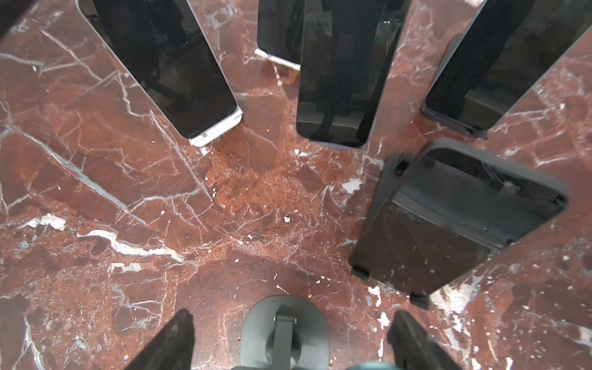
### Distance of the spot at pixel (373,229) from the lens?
7.8 inches

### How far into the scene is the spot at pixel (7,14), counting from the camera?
4.2 inches

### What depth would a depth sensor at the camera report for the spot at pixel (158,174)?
11.7 inches

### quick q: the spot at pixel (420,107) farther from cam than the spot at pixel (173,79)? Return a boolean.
true

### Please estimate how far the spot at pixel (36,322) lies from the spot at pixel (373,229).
13.6 inches

